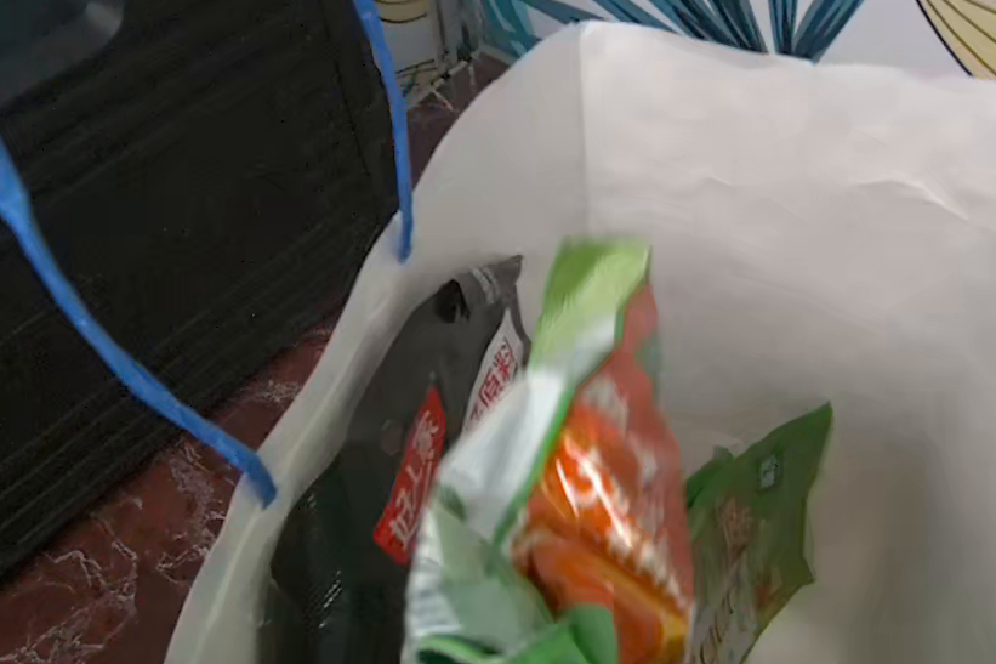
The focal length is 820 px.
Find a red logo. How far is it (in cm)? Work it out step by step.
Pixel: (417, 447)
Opposite edges: (389, 555), (439, 396)
Span in pixels = √((439 - 389)² + (555 - 396)²) = 167 px
True span ≈ 4.6 cm
Depth = focal length × true span / span in pixels = 820 × 4.6 / 167 = 22.6 cm
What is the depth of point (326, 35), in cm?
43.3
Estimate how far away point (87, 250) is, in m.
0.391
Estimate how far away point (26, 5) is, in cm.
34.4
